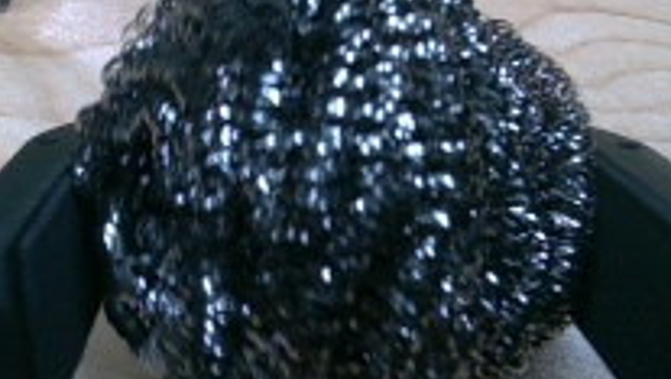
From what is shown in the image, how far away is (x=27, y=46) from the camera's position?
0.120 metres

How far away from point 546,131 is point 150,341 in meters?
0.047

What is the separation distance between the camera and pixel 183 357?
0.219ft

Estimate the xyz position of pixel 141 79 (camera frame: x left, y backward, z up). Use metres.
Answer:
(0.020, -0.070, 0.011)

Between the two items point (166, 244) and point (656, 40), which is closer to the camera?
point (166, 244)

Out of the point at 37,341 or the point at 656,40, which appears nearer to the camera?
the point at 37,341

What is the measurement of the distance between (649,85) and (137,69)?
95 millimetres

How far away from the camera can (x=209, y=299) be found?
0.212 feet

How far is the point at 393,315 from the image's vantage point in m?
0.064

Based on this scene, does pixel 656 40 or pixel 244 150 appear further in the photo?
pixel 656 40

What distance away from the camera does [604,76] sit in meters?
0.128

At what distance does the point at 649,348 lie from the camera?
0.076m

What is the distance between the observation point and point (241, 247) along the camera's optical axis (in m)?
0.064

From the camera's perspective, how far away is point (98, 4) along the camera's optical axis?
0.406ft

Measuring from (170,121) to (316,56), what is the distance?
15 mm

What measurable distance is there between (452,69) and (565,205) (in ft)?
0.073

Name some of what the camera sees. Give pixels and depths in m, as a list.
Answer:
- steel-wool scouring ball (338, 208): 0.063 m

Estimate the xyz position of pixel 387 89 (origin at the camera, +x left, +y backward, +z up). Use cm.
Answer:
(-0.5, -6.4, 0.9)
